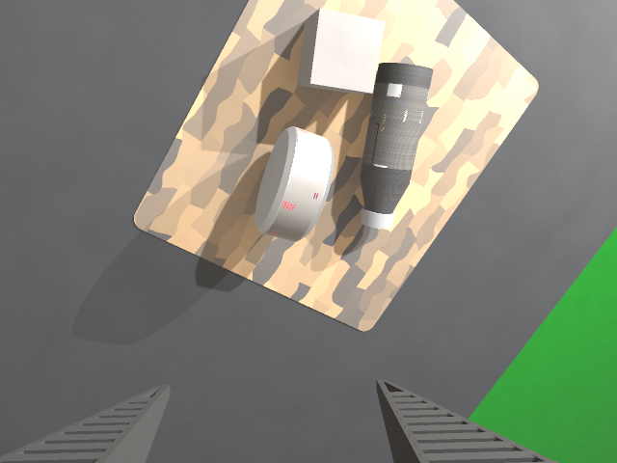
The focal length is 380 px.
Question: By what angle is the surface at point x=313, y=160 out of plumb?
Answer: Roughly 52°

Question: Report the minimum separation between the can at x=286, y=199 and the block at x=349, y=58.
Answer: Roughly 32mm

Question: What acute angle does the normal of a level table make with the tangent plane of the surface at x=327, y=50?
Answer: Roughly 90°

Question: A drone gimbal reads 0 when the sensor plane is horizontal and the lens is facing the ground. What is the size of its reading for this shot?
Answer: Roughly 23°

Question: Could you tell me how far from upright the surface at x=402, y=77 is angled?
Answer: Roughly 62°

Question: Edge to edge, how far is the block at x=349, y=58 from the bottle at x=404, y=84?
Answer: Roughly 12mm

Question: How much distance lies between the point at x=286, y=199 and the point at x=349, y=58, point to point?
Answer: Roughly 112mm

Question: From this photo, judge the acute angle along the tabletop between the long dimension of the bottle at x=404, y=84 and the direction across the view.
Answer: Roughly 83°

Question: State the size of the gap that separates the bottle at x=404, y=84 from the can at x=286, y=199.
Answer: Roughly 40mm

